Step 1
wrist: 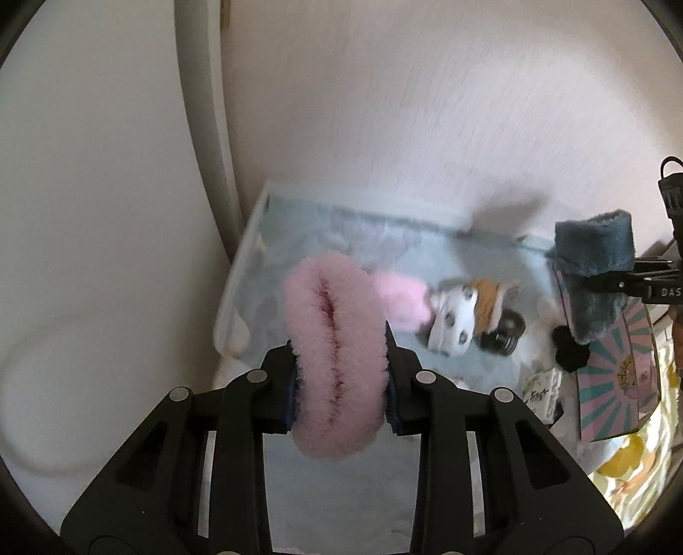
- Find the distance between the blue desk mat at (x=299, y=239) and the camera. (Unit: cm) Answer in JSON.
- {"estimate_cm": 29.9}
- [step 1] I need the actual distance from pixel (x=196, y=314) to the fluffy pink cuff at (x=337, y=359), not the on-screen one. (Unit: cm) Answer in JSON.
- {"estimate_cm": 20.5}
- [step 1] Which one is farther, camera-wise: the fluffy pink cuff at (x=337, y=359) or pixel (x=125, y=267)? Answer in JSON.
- {"estimate": "pixel (x=125, y=267)"}
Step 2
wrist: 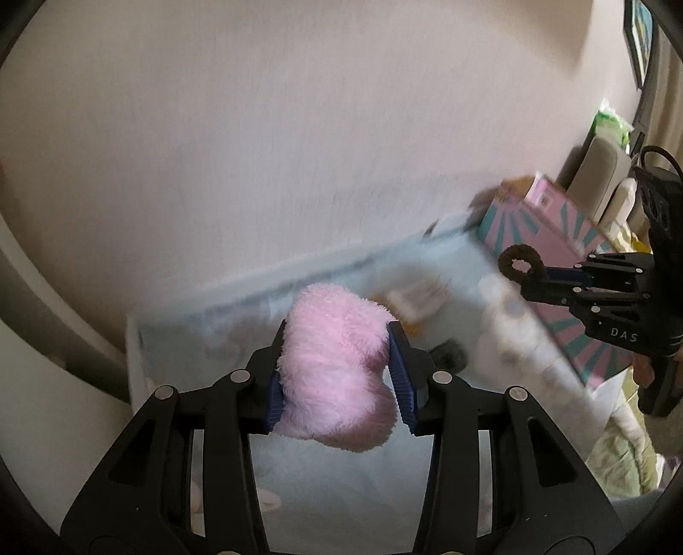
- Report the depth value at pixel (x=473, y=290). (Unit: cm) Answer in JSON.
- {"estimate_cm": 30.8}
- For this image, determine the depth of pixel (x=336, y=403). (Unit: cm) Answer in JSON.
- {"estimate_cm": 8.2}
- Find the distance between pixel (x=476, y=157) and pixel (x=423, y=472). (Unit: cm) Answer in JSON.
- {"estimate_cm": 36.3}
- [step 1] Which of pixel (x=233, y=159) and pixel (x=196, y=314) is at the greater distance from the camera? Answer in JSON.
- {"estimate": "pixel (x=233, y=159)"}
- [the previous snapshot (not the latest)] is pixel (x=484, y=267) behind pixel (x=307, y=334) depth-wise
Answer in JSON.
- {"estimate": true}
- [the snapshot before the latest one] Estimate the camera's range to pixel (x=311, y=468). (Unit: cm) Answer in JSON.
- {"estimate_cm": 17.3}
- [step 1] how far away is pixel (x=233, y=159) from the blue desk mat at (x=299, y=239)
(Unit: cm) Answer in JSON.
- {"estimate_cm": 13.0}
